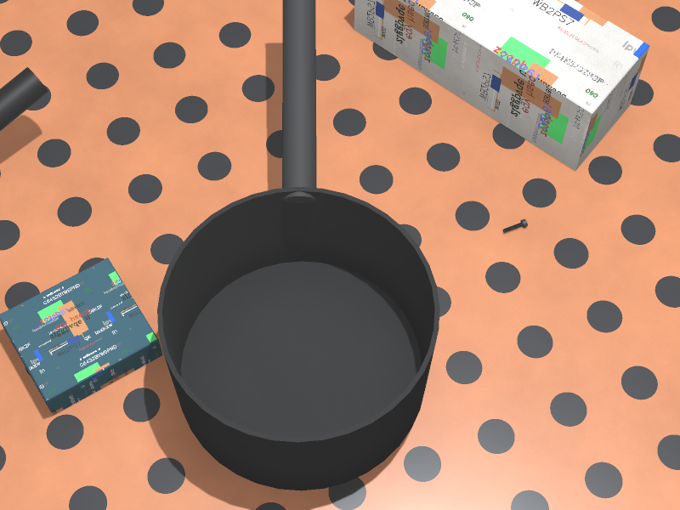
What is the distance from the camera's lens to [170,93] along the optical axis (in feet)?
3.396

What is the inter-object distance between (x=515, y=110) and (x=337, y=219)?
0.173 metres

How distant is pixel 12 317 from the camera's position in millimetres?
920

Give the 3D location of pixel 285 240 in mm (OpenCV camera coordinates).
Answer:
(-36, -10, 939)

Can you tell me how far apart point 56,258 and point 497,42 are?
1.106ft

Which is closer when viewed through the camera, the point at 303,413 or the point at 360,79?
the point at 303,413

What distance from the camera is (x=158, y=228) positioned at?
0.982 meters

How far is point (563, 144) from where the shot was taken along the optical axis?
99.0cm

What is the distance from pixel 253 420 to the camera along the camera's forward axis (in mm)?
912

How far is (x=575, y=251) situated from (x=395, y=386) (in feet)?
0.536

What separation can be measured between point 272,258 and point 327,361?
0.268 ft

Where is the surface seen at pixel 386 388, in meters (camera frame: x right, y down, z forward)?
(0.030, 0.087, 0.923)

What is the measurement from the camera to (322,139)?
1.017m

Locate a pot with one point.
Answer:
(299, 314)

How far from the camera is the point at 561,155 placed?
3.286 ft

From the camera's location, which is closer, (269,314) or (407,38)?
(269,314)

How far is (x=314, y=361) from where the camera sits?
3.056 feet

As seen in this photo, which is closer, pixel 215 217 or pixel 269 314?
pixel 215 217
